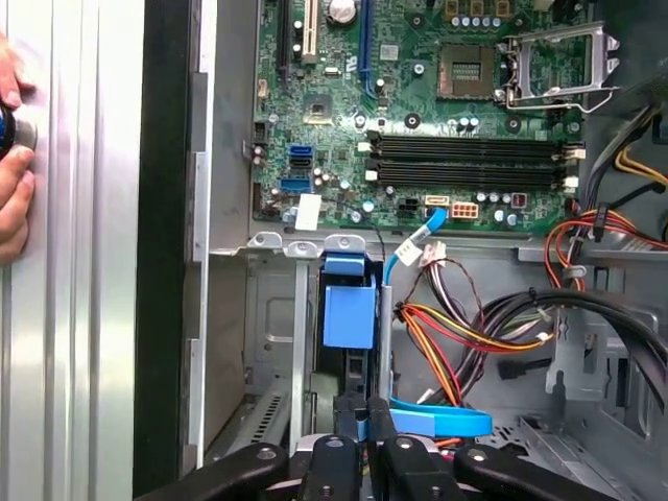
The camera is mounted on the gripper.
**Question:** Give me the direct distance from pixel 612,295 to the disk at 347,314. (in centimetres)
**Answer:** 18.5 centimeters

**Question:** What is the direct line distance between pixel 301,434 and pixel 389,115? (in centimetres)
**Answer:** 23.3 centimeters

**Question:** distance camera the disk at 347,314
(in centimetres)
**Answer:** 17.5 centimeters

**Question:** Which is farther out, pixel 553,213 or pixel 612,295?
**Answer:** Pixel 553,213

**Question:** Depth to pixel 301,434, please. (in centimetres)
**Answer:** 18.1 centimeters

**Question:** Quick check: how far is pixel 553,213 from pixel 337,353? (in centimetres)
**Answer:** 21.8 centimeters

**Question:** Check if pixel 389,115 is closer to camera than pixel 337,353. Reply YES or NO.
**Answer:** NO

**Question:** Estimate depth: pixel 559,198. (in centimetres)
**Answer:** 30.6 centimeters

